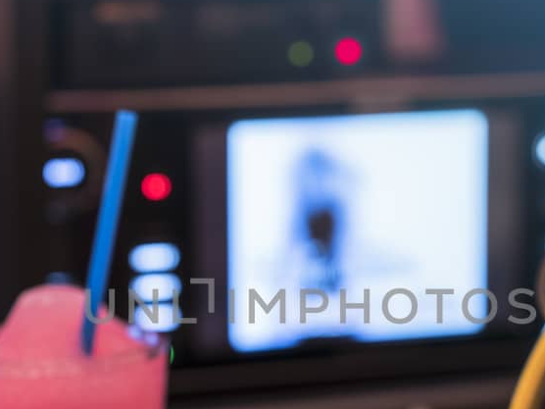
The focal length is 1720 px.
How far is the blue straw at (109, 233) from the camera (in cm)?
86.9
